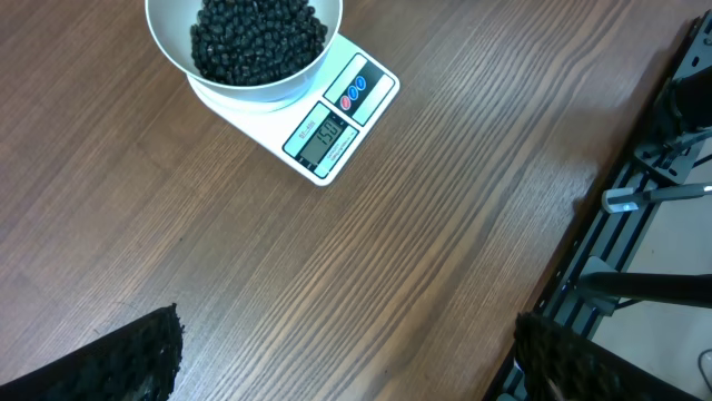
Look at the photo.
If the end effector travels 70 cm straight along where it's pointed, does it stop short of the scale at 313,126? Yes or no? no
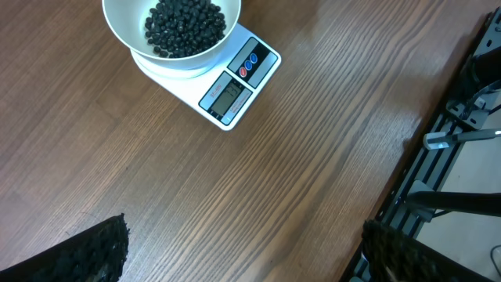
If the end effector travels 41 cm straight along where it's pointed, does it stop short of the white bowl at 126,12? Yes or no? no
